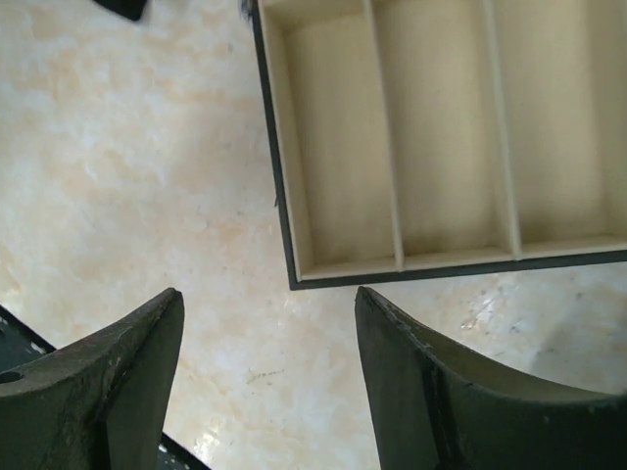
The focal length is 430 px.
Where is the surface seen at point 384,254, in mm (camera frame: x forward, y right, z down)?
(287, 47, 13)

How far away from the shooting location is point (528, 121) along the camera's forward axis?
26.2 cm

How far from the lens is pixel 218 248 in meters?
0.312

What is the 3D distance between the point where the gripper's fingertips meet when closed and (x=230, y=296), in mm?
174

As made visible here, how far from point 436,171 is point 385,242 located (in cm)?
5.5

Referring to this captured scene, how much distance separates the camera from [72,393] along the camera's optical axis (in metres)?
0.065

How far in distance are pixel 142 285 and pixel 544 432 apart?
1.063ft

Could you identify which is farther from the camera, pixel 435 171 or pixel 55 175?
pixel 55 175

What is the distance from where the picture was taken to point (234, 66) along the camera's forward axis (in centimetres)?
29.7

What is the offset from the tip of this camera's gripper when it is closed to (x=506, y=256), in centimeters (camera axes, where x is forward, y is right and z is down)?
(7.9, 11.6, -1.1)

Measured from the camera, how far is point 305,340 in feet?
0.997

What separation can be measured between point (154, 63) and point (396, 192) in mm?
203

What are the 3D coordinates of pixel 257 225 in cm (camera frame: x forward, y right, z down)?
(30.4, -4.1, -0.7)

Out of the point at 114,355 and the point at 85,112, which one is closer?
the point at 114,355

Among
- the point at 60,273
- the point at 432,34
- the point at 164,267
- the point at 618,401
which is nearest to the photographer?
the point at 618,401

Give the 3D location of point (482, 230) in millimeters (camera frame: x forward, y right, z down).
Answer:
(272, 105, -3)

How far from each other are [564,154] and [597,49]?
0.196ft

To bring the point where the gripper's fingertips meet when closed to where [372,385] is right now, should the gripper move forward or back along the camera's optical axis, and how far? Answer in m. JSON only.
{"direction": "back", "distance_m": 0.023}

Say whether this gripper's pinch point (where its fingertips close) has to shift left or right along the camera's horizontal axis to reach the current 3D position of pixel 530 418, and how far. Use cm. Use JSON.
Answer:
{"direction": "right", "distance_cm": 4.0}

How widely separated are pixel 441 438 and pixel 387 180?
22.0 centimetres

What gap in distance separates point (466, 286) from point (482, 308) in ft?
0.056

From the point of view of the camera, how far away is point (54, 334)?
35.3 centimetres

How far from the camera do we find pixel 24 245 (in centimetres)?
35.1

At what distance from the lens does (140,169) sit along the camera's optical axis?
32.0cm

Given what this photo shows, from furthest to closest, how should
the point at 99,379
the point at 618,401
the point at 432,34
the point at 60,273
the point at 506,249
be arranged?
the point at 60,273
the point at 432,34
the point at 506,249
the point at 99,379
the point at 618,401

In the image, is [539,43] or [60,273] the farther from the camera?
[60,273]

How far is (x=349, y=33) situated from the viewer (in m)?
0.279
